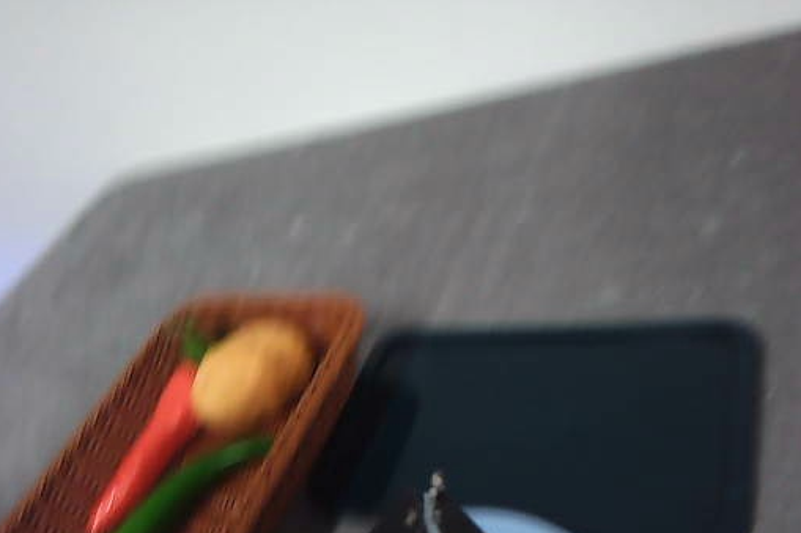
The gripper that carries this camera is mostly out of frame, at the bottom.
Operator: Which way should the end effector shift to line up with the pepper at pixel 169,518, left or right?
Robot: Left.
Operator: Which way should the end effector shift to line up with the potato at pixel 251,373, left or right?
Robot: Left.
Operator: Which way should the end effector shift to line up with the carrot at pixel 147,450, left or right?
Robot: Left.
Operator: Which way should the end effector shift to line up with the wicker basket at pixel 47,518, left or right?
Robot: Left.
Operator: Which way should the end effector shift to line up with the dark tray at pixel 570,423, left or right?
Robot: Right.
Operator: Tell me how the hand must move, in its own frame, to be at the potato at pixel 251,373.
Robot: Left by 118 millimetres / down by 104 millimetres / forward by 336 millimetres.
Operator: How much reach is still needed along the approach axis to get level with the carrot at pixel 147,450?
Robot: About 340 millimetres.
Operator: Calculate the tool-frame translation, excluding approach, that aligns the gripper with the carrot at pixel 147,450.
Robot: Left by 198 millimetres / down by 165 millimetres.
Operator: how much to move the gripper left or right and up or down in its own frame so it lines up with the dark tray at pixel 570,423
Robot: Right by 90 millimetres / down by 114 millimetres.
